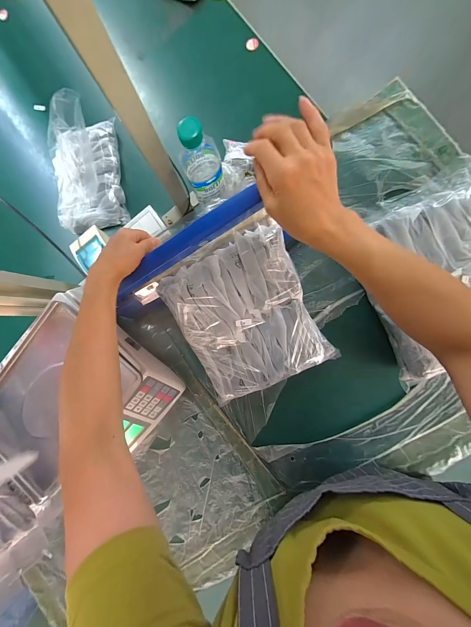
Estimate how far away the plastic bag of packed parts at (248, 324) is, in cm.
39.3
